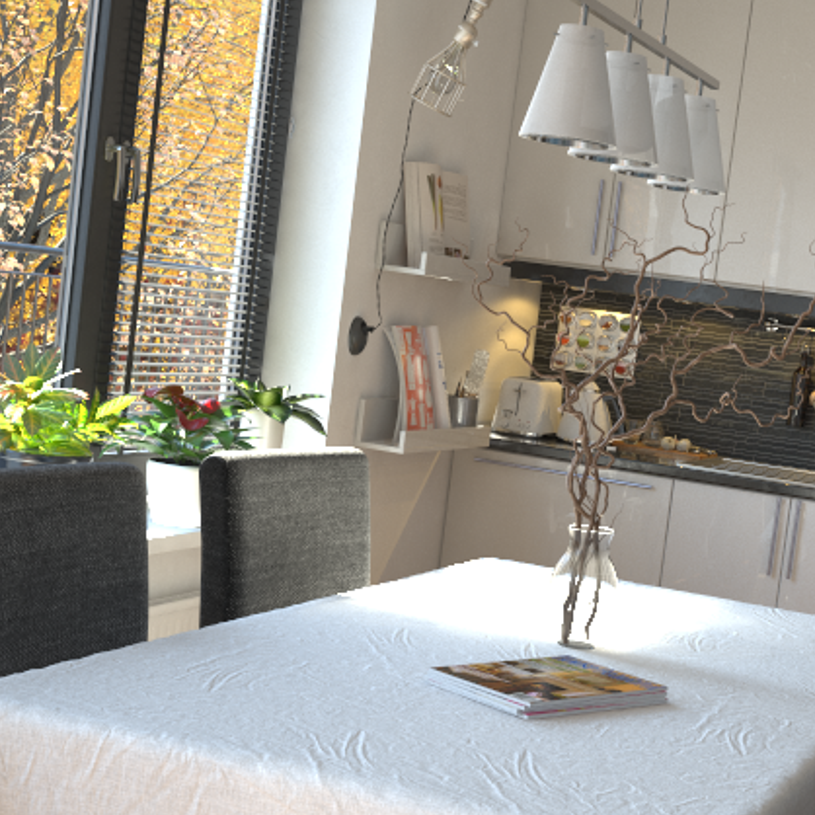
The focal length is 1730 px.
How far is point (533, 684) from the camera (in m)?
2.327
